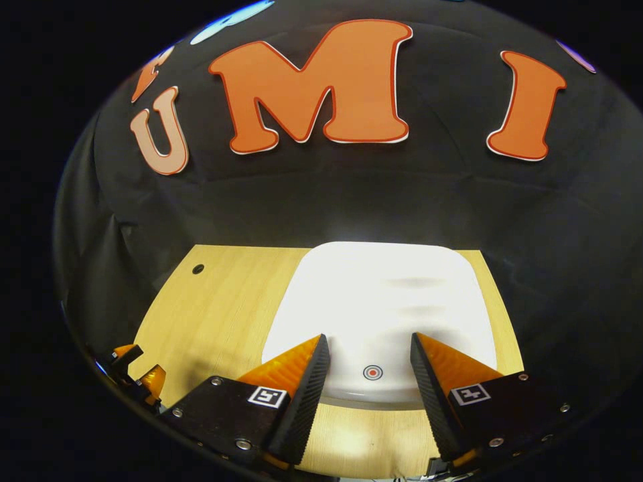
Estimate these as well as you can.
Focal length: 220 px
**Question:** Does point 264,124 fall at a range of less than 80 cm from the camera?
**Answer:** yes

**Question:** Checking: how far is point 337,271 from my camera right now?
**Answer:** It's about 22.6 cm away.

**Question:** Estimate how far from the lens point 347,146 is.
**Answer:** Roughly 34.1 cm.

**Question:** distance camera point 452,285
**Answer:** The depth is 18.4 cm.

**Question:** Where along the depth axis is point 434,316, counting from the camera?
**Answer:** About 16.3 cm from the camera.

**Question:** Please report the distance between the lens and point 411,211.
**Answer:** Its depth is about 43.4 cm.

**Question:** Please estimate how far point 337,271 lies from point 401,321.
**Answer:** Somewhere around 9.0 cm.

